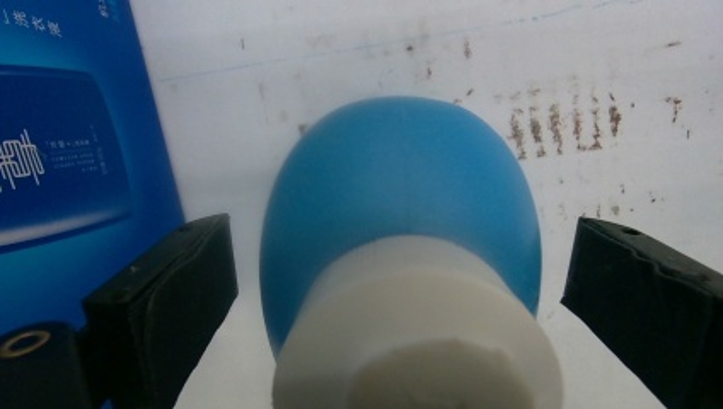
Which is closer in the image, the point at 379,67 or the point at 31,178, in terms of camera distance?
the point at 31,178

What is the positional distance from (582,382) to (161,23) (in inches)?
13.88

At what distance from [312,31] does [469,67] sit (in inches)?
3.55

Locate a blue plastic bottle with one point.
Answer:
(401, 222)

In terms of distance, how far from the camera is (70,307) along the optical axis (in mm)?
142

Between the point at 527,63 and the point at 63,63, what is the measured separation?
22.5 centimetres

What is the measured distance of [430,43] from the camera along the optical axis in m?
0.206

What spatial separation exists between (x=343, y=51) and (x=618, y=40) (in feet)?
0.499

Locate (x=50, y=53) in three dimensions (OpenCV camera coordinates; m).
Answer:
(-0.124, -0.060, 0.147)

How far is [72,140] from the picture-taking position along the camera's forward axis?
0.497 feet

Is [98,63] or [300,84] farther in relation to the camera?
[300,84]

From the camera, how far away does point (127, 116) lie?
7.40 inches

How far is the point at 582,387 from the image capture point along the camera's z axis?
0.839 feet

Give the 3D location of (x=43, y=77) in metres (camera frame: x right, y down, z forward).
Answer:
(-0.123, -0.049, 0.142)

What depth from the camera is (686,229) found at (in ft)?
0.744

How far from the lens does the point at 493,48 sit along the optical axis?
205 mm

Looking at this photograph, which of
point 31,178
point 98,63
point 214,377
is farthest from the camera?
point 214,377

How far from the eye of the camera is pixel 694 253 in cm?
23.1
